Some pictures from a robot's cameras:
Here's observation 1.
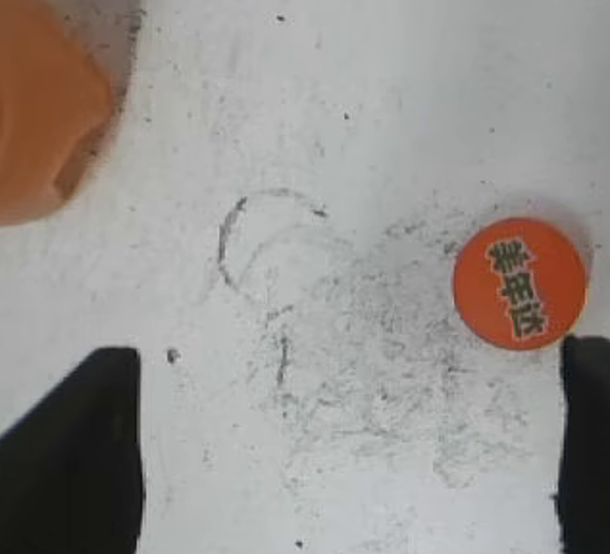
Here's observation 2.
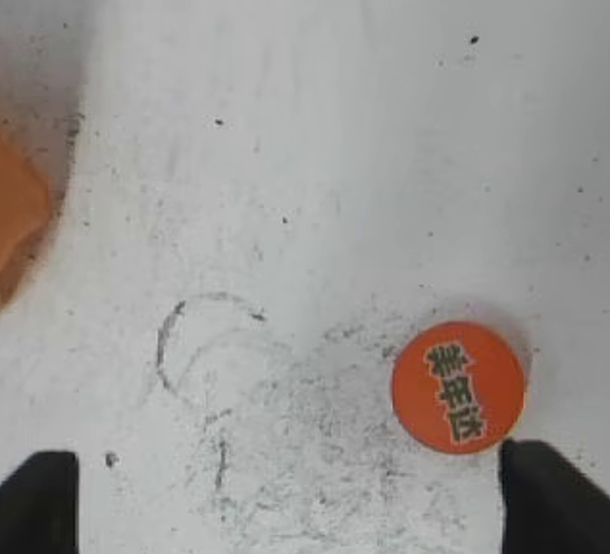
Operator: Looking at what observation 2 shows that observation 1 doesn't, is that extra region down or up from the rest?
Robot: up
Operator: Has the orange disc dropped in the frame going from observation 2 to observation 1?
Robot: no
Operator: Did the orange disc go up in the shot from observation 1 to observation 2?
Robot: no
